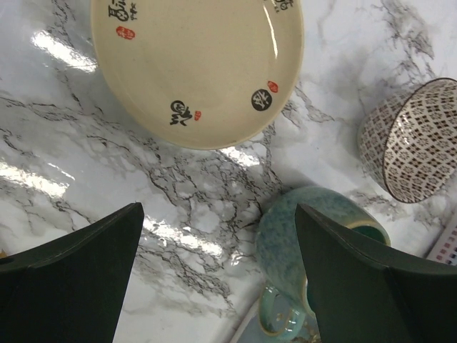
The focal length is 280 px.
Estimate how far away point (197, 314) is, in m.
0.284
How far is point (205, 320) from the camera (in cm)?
29.0
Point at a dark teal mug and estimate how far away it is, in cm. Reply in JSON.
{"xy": [278, 253], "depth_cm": 22.5}
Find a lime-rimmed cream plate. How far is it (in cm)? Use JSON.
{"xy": [203, 71], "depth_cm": 20.7}
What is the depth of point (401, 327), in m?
0.062
